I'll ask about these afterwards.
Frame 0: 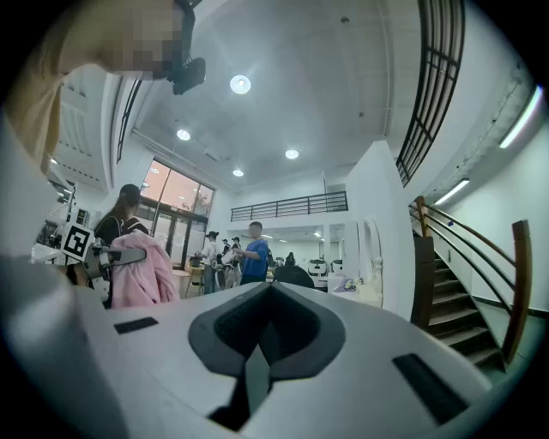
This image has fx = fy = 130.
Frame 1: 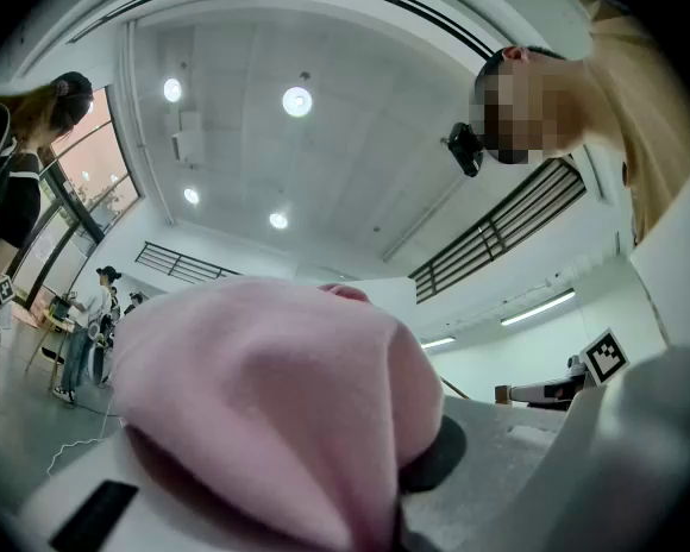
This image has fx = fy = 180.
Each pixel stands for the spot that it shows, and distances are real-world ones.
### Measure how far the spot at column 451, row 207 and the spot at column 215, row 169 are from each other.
6.30 metres

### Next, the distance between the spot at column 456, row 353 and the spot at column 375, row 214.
4.03 metres

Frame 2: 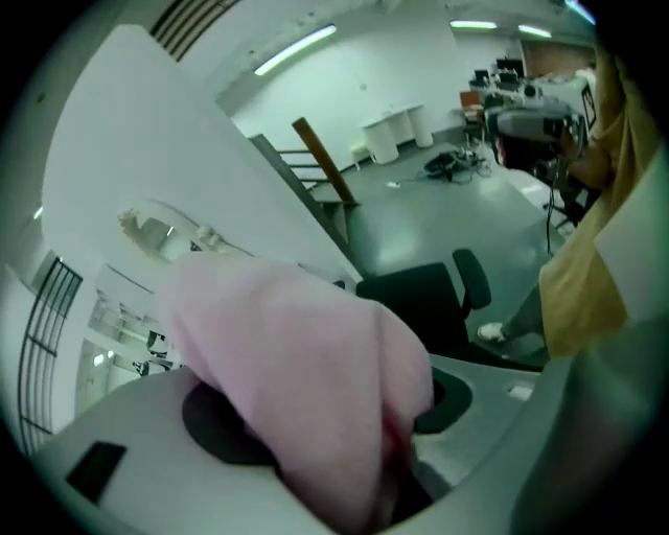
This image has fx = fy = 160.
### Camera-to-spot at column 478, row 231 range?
1.07 metres

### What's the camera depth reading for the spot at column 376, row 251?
1.58 metres

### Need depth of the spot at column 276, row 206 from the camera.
0.54 metres

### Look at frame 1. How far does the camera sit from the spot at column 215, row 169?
3.73 metres

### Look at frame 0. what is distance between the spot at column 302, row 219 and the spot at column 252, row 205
2.56 metres

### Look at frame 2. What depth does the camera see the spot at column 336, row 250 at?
0.84 metres

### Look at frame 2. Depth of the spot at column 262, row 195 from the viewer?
0.50 metres

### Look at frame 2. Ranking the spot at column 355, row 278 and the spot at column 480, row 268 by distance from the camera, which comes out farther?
the spot at column 355, row 278

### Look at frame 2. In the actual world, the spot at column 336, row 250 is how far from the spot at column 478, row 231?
1.29 metres

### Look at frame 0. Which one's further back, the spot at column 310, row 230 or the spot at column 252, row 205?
the spot at column 252, row 205

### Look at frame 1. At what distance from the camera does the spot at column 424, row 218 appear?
4.76 metres

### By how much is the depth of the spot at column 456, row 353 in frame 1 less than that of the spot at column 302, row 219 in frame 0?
1.88 metres

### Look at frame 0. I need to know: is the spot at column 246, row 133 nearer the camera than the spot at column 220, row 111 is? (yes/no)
no

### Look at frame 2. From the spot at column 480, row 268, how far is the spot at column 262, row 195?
0.81 metres

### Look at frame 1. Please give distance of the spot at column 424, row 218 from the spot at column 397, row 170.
1.52 metres

